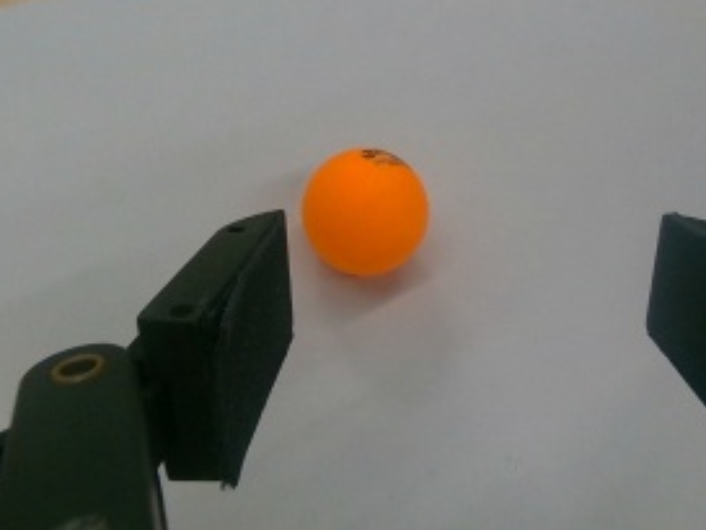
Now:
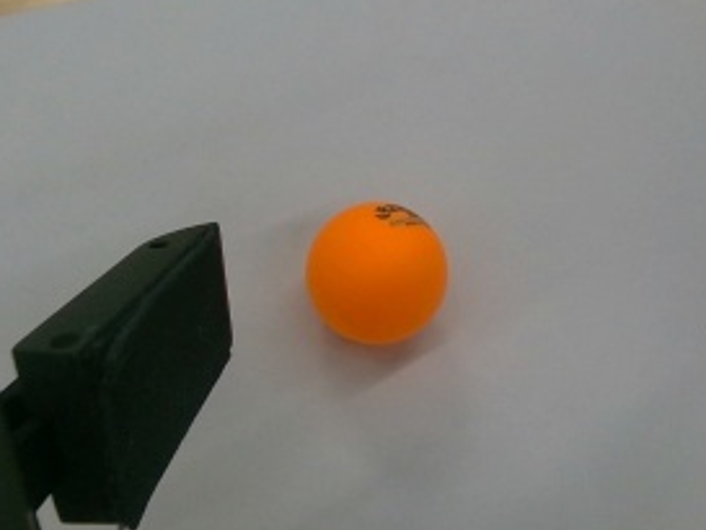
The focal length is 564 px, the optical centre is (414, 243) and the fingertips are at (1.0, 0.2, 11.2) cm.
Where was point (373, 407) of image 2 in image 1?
[364, 333]
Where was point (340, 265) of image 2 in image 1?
[332, 203]
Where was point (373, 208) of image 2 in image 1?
[360, 151]
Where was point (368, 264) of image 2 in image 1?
[356, 201]
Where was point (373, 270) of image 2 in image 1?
[360, 203]
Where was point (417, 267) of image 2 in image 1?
[400, 203]
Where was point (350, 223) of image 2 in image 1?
[340, 165]
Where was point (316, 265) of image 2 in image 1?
[311, 205]
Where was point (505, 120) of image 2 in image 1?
[486, 90]
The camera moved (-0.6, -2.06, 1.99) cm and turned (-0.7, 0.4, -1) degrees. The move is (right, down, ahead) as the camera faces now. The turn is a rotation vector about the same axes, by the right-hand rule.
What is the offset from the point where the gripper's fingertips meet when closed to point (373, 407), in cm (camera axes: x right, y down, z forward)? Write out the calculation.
Match in image 1: (364, 333)
Lens distortion: small
Without the rotation = (364, 333) rotated by (0.7, -0.4, 1) degrees = (359, 325)
Disparity in y = 325 - 407 = -82 px
Pixels from centre = 325 - 243 = 82 px
Depth = (focal length * move down - pixels from centre * move ahead) / disparity = (564 * (-2.06) - 82 * 1.99) / (-82) = (-1161.84 - 163.18) / (-82) = -1325.02 / (-82) = 16.2 cm
Right of the camera = (x - centre x) * depth / focal length = (373 - 414) * 16.2 / 564 = -1.2 cm
Down from the camera = (y - centre y) * depth / focal length = (407 - 243) * 16.2 / 564 = 4.7 cm
Offset = (right, down, depth) - fingertips = (-1.2, 4.7, 16.2) - (1.0, 0.2, 11.2) = (-2.2, 4.5, 5.0) cm
Between the fingers? no
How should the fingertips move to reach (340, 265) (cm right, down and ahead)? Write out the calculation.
Match in image 1: (332, 203)
Lens distortion: small
Without the rotation = (332, 203) rotated by (0.7, -0.4, 1) degrees = (329, 195)
Disparity in y = 195 - 265 = -70 px
Pixels from centre = 195 - 243 = -48 px
Depth = (focal length * move down - pixels from centre * move ahead) / disparity = (564 * (-2.06) - (-48) * 1.99) / (-70) = (-1161.84 - (-95.52)) / (-70) = -1066.32 / (-70) = 15.2 cm
Right of the camera = (x - centre x) * depth / focal length = (340 - 414) * 15.2 / 564 = -2.0 cm
Down from the camera = (y - centre y) * depth / focal length = (265 - 243) * 15.2 / 564 = 0.6 cm
Offset = (right, down, depth) - fingertips = (-2.0, 0.6, 15.2) - (1.0, 0.2, 11.2) = (-3.0, 0.4, 4.0) cm
Between the fingers? no
